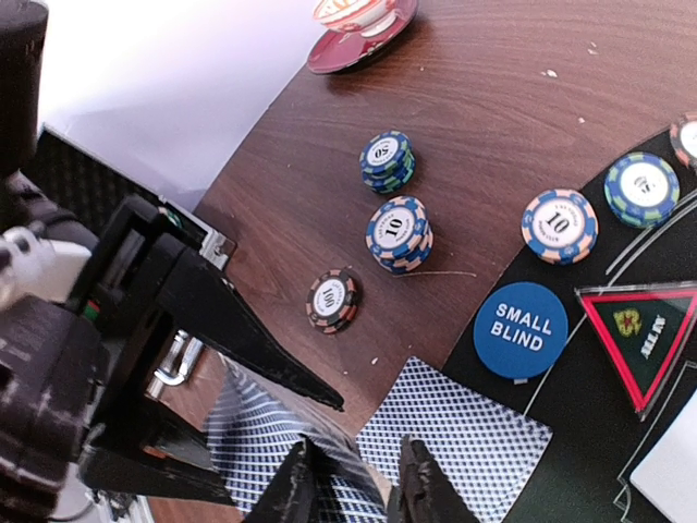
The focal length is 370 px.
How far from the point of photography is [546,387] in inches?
5.88

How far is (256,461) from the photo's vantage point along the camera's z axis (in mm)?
103

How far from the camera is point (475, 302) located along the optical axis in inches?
7.58

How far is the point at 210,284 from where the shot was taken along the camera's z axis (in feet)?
0.350

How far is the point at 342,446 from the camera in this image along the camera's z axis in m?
0.090

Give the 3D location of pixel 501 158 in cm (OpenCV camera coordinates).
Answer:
(9.5, -6.5, 22.0)

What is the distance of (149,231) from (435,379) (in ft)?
0.491

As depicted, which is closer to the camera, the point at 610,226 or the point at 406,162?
the point at 610,226

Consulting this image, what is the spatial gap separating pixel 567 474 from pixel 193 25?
1.968 ft

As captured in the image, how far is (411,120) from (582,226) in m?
0.173

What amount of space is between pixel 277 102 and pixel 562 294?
1.403 ft

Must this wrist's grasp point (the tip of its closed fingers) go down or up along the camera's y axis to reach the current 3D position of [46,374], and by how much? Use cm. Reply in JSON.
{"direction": "up", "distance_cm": 3.8}

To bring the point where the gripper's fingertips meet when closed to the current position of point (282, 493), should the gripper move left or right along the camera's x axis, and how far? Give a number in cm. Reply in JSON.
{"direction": "left", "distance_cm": 1.7}

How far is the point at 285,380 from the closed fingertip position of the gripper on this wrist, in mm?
39

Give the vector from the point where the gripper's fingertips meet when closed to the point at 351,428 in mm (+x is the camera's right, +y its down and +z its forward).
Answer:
(-3, 45, 110)

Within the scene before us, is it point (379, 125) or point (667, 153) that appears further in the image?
point (379, 125)

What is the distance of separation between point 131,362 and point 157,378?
0.269 m

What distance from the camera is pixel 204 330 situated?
4.15 inches

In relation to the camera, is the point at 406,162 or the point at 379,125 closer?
the point at 406,162

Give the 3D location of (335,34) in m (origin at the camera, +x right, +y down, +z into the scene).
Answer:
(-0.023, -0.294, 0.425)

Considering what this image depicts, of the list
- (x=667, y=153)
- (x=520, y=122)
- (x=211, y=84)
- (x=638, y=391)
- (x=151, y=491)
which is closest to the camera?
(x=151, y=491)

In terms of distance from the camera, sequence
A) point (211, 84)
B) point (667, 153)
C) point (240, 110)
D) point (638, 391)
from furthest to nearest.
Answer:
point (240, 110), point (211, 84), point (667, 153), point (638, 391)

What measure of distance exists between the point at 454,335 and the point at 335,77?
1.094ft

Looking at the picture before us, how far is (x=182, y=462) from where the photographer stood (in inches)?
4.28

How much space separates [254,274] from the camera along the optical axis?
32.1 cm

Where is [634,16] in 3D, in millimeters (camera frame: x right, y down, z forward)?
(225, -194, 192)

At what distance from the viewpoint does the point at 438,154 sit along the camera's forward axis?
25.3 cm
